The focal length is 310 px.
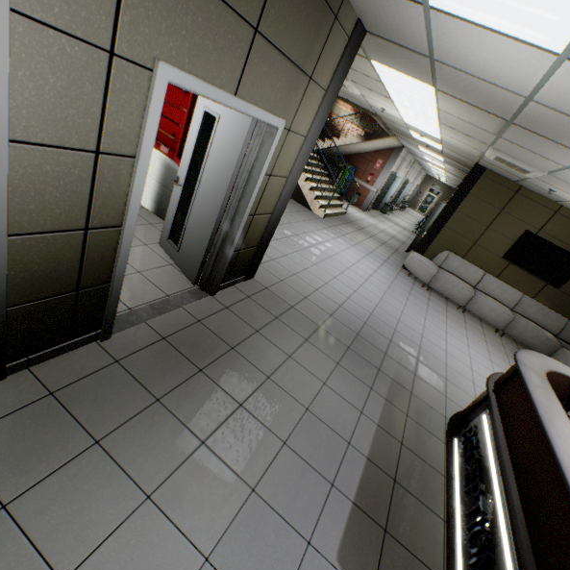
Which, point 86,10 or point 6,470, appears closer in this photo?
point 86,10

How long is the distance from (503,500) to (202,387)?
2513mm

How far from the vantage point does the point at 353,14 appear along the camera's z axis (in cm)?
304

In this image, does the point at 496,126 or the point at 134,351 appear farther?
the point at 496,126

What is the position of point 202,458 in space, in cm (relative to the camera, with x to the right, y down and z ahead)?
(-60, 127, 222)

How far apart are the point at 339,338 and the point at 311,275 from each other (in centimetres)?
178

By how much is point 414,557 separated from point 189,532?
5.65 ft

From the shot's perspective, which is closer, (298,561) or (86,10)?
(86,10)

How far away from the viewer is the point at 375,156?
14.6 m

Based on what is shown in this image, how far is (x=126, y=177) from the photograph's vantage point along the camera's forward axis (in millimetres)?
2023

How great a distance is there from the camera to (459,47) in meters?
2.63

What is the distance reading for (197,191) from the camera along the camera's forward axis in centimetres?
371

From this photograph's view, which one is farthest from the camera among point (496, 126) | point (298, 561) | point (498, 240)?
point (498, 240)

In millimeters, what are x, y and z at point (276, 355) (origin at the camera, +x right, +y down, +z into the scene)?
(-98, 813, 3531)

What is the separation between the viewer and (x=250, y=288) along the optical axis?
14.8ft

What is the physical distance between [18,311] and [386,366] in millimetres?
4077

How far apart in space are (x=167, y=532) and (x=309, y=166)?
11216 millimetres

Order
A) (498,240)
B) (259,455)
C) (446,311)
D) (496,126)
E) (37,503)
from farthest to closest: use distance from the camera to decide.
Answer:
1. (498,240)
2. (446,311)
3. (496,126)
4. (259,455)
5. (37,503)

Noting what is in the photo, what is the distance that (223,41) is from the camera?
6.69 ft

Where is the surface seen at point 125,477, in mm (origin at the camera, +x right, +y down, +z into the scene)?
(-1010, 1220, 1929)

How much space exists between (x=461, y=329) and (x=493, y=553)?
5.81 meters

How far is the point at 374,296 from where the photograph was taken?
642cm

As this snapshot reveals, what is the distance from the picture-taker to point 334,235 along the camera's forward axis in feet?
29.9
